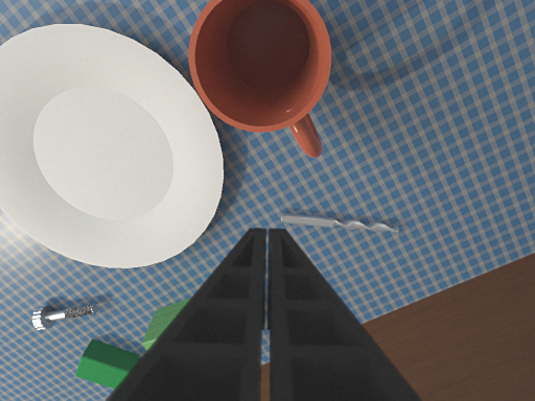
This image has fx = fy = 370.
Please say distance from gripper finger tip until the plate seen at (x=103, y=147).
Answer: The gap from the gripper tips to the plate seen at (x=103, y=147) is around 24.2cm.
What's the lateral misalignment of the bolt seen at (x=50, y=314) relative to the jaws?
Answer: The off-center distance of the bolt seen at (x=50, y=314) from the gripper centerline is 22.4cm left.
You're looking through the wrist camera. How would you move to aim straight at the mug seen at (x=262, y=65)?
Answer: The planar move that aligns the end effector with the mug seen at (x=262, y=65) is 0.4cm left and 4.7cm up.
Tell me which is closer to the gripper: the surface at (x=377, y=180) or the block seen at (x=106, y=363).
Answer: The hand is nearer to either the surface at (x=377, y=180) or the block seen at (x=106, y=363), and that one is the surface at (x=377, y=180).
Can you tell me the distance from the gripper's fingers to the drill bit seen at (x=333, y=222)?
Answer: The drill bit seen at (x=333, y=222) sits 21.7cm from the gripper's fingertips.
